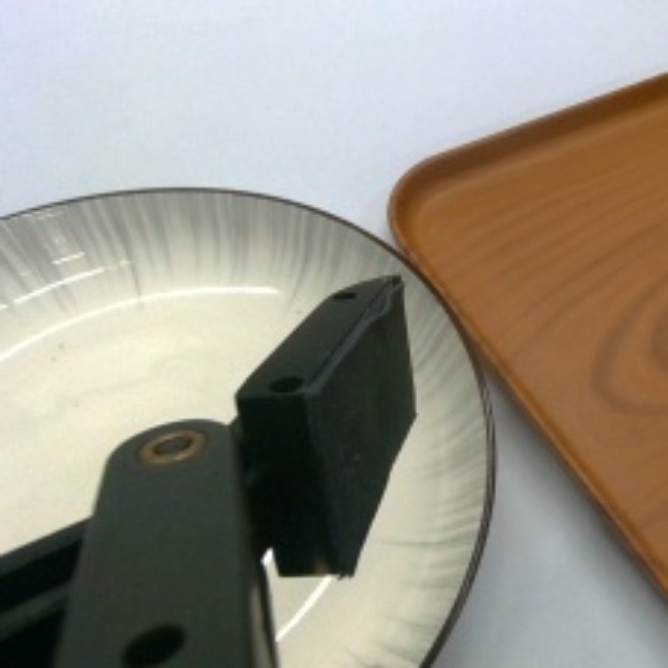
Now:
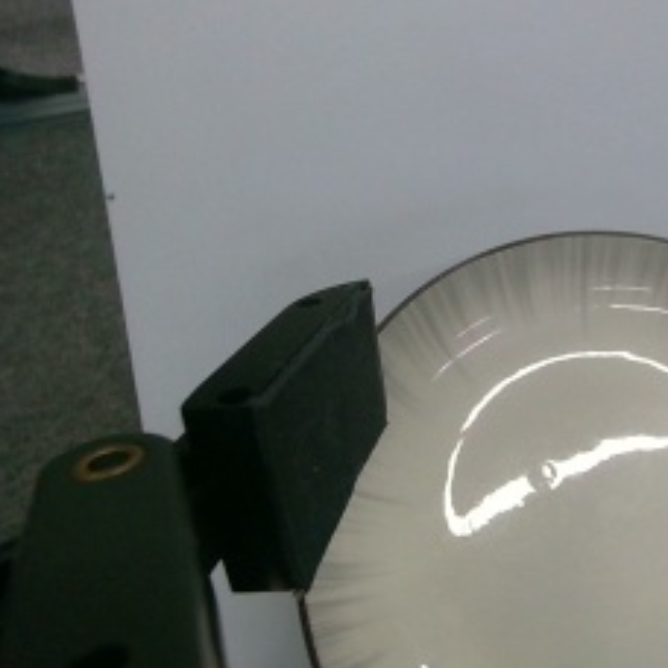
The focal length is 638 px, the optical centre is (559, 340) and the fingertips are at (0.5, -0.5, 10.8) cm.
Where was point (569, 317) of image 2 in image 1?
[116, 284]
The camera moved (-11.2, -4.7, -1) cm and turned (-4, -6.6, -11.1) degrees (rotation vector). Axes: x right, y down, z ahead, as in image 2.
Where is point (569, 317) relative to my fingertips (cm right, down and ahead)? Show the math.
Same point in image 1: (116, 284)
Lens distortion: small
With the camera's turn undone = (116, 284) rotated by (4, 6.6, 11.1) degrees = (234, 171)
Parallax in x = 234 − 569 = -335 px
Pixels from centre = 234 − 559 = -325 px
Depth = (focal length × move right − pixels from centre × move ahead) / parallax = (638 × (-11.2) − (-325) × (-1)) / (-335) = (-7145.6 − 325) / (-335) = -7470.6 / (-335) = 22.3 cm
Right of the camera = (x − centre x) × depth / focal length = (569 − 559) × 22.3 / 638 = 0.3 cm
Down from the camera = (y − centre y) × depth / focal length = (317 − 340) × 22.3 / 638 = -0.8 cm
From the fingertips = (right, down, depth) − fingertips = (0.3, -0.8, 22.3) − (0.5, -0.5, 10.8) = (-0.2, -0.3, 11.5) cm
Would closing now pinch that exact spot? no
